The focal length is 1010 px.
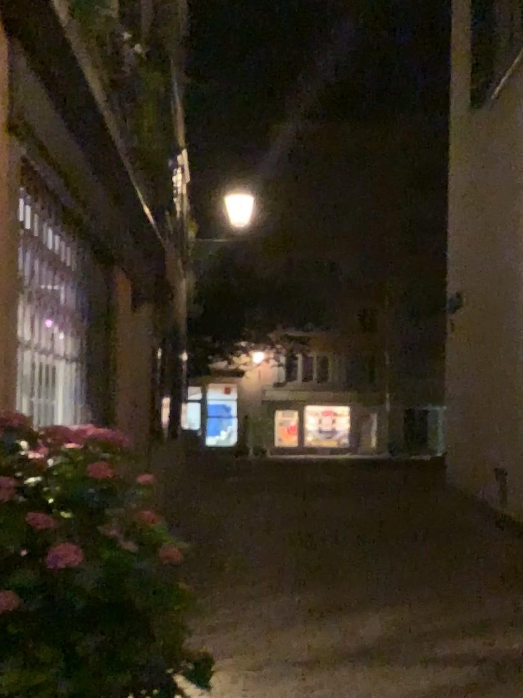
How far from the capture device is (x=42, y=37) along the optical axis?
12.6 feet

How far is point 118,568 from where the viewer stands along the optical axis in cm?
305

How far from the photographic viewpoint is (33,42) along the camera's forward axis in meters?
3.78

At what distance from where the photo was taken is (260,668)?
4936mm

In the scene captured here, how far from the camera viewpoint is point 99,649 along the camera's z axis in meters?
2.93

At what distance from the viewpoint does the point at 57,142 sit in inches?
164
